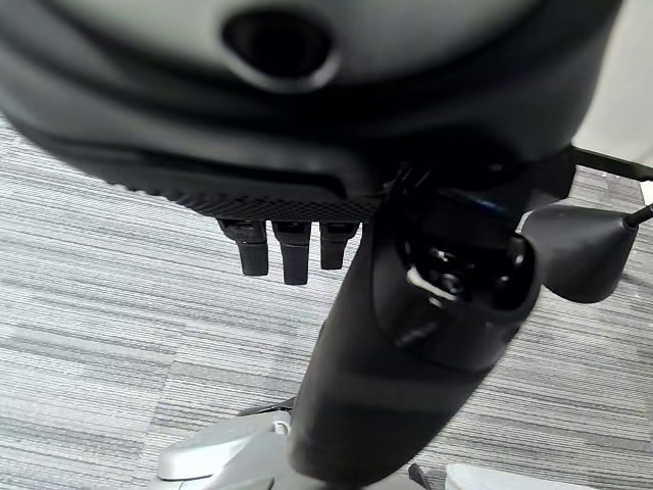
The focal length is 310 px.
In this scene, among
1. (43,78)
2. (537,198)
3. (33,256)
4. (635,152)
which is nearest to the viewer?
(43,78)

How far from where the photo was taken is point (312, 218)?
0.084 m

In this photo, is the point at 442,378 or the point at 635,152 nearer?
the point at 442,378

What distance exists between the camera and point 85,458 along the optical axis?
51.5cm

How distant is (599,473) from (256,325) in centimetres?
74.6

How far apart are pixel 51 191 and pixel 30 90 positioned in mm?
790

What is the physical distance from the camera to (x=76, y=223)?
24.22 inches

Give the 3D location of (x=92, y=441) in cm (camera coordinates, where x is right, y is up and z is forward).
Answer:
(-42.1, -31.1, 52.3)

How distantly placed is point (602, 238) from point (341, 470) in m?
0.814

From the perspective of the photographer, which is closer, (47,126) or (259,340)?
(47,126)

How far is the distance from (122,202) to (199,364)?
36.7cm

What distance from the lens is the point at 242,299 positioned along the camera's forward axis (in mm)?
617

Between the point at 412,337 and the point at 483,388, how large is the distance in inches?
26.47

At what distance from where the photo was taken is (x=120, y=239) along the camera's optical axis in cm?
61.8

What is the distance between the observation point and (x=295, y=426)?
3.82 inches

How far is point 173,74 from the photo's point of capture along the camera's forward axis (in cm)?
5.1

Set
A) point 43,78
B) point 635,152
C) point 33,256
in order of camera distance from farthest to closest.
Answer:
point 635,152 > point 33,256 > point 43,78

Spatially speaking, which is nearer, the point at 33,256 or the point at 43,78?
the point at 43,78

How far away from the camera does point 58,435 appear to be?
20.41 inches

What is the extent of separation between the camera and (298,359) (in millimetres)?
600

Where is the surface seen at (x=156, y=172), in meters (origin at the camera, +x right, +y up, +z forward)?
(-0.038, 0.018, 0.064)

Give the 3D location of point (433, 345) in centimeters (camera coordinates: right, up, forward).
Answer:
(2.0, -1.9, 6.7)

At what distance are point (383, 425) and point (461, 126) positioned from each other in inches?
2.90
